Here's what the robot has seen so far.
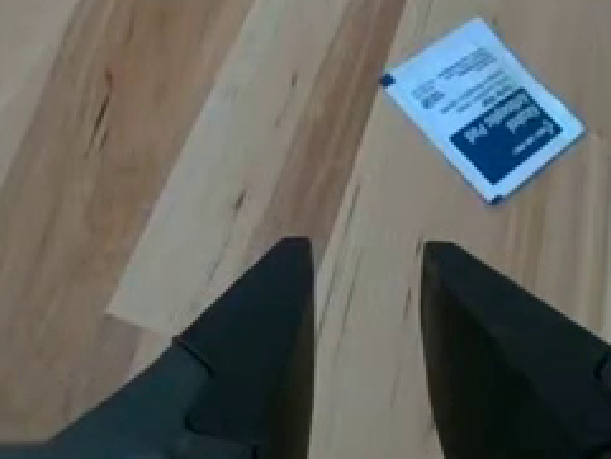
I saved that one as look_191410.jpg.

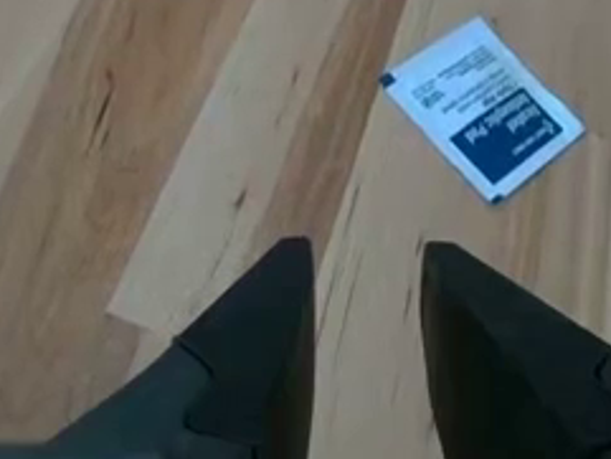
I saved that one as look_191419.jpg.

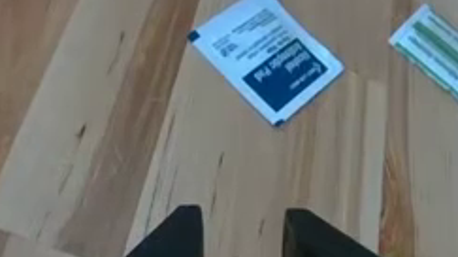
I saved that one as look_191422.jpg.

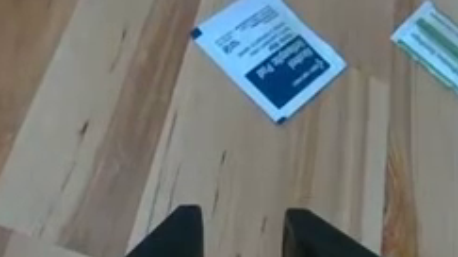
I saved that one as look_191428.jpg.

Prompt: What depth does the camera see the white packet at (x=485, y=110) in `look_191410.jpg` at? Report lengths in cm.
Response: 25.1

